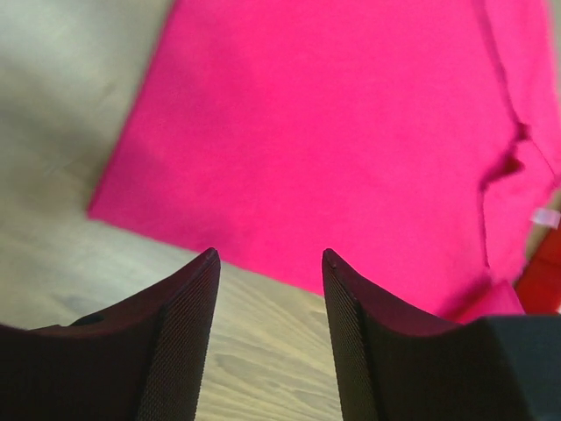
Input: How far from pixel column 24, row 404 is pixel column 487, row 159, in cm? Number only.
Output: 45.8
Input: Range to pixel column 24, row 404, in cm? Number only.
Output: 4.3
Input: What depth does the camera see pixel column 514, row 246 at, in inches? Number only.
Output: 21.2
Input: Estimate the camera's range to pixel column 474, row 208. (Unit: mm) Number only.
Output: 419
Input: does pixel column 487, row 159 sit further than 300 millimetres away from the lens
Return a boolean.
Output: True
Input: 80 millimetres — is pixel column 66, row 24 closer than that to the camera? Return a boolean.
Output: False
